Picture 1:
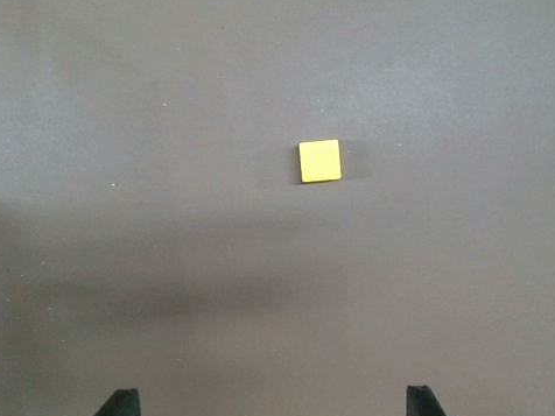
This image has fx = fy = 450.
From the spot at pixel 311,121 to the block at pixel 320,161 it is 7cm.
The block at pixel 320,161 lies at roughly 58cm from the camera.
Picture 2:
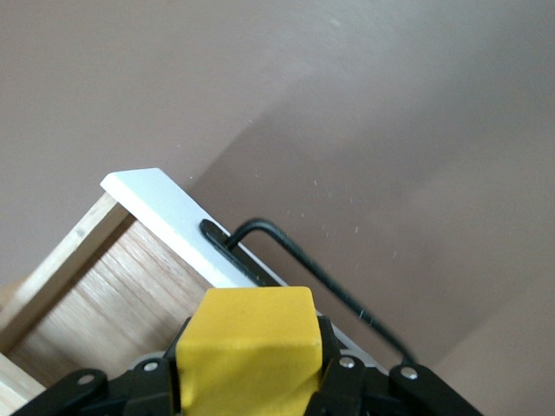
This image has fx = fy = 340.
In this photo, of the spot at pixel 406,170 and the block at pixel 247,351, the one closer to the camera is the block at pixel 247,351.
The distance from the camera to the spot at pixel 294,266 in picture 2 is 38cm.
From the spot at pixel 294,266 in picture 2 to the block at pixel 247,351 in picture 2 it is 27cm.
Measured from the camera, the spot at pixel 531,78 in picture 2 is 34cm away.
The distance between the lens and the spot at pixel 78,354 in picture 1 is 70cm.
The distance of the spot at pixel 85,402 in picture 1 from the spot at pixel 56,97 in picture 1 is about 46cm.
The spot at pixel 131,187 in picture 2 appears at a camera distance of 18cm.
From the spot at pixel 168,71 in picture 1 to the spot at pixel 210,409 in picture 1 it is 50cm.
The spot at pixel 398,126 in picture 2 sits 35cm from the camera.
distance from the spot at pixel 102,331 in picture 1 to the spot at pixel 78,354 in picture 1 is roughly 6cm
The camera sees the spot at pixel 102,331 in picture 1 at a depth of 69cm.
